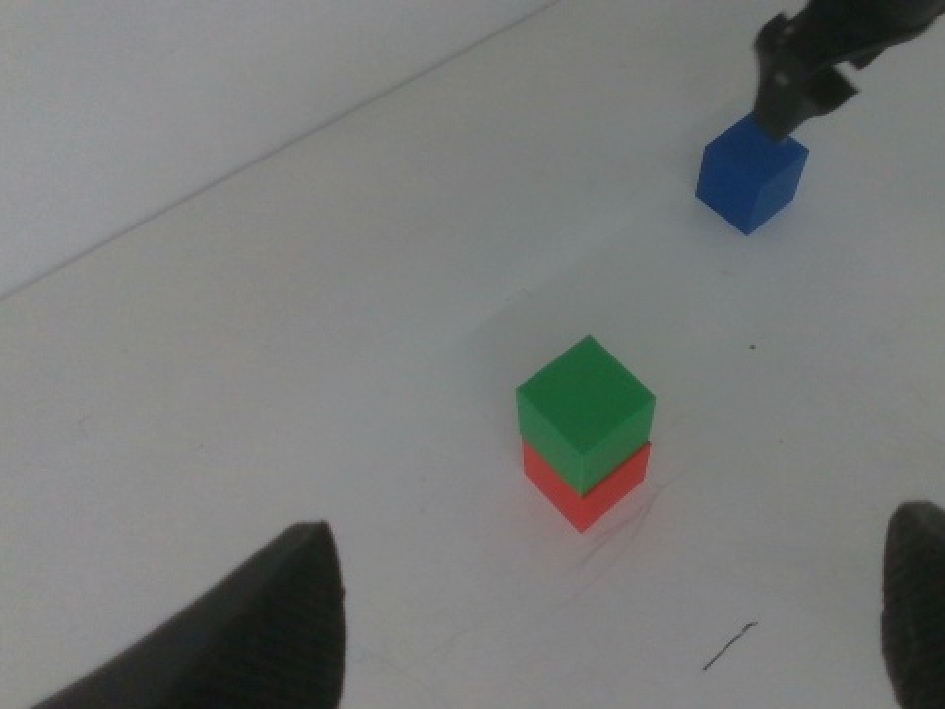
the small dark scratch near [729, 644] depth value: 0.483 m.
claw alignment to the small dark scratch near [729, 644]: 0.071 m to the right; 0.254 m down.
